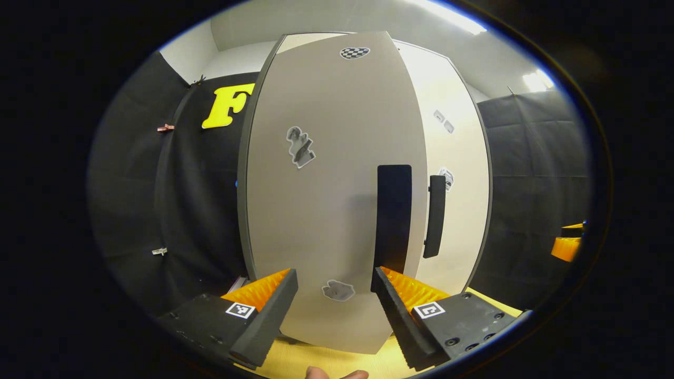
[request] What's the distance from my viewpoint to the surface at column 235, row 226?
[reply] approximately 0.651 m
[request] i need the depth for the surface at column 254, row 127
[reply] approximately 0.224 m
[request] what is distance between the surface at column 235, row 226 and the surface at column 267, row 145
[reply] approximately 0.613 m
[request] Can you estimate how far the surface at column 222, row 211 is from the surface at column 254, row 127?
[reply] approximately 0.600 m
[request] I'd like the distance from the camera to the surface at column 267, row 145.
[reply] approximately 0.219 m
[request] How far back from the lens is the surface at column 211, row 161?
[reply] approximately 0.610 m
